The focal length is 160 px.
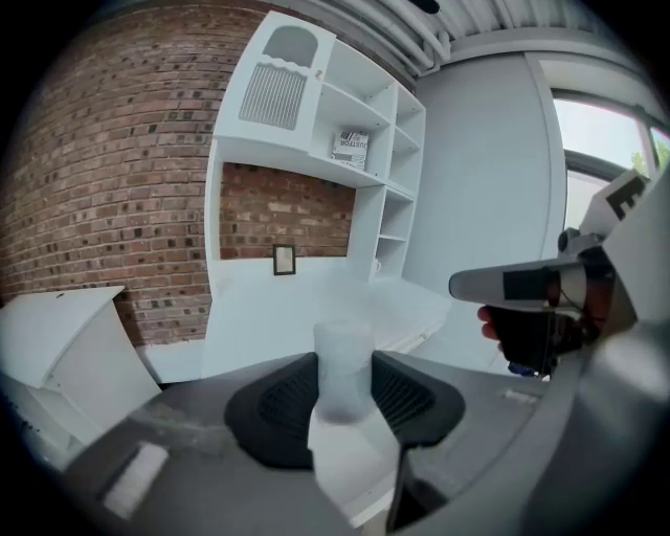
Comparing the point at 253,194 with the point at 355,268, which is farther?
the point at 355,268

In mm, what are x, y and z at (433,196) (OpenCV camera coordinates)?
(674, -519, 968)

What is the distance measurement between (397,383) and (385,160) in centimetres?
84.8

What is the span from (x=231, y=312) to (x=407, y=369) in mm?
495

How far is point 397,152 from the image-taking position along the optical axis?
85.1 centimetres

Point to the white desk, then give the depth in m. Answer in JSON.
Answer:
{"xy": [303, 304], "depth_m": 0.529}

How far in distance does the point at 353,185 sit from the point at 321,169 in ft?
0.885

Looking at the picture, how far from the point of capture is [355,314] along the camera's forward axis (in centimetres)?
50.9

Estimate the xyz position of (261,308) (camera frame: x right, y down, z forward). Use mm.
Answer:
(-248, 126, 462)

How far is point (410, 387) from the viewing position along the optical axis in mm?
65

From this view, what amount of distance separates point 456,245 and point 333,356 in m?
1.125

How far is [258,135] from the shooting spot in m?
0.345

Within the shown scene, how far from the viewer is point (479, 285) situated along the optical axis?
9.8 cm

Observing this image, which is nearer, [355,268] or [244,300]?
[244,300]

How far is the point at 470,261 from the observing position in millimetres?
826

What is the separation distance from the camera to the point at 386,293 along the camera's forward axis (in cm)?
71.4

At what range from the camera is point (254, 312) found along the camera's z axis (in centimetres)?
43.4

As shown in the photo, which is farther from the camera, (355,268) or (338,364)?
(355,268)
